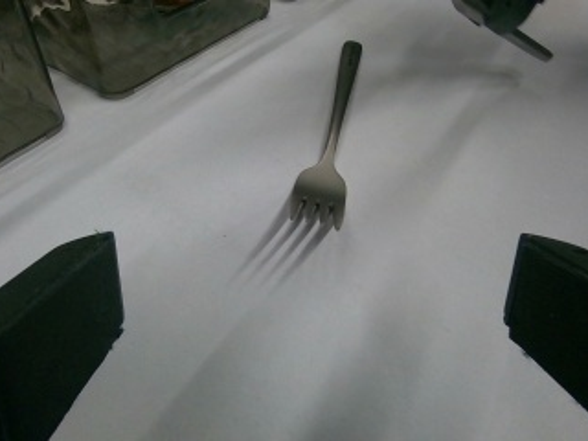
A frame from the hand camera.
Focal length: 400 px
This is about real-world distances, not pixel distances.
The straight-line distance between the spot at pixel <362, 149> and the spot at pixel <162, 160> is 0.099 metres.
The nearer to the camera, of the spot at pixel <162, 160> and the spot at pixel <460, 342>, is the spot at pixel <460, 342>.
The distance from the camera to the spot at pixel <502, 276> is 0.166 metres.
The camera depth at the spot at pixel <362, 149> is 0.205 metres.
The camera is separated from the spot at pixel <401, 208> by 0.182 metres.
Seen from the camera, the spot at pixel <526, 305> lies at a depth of 0.081 metres.
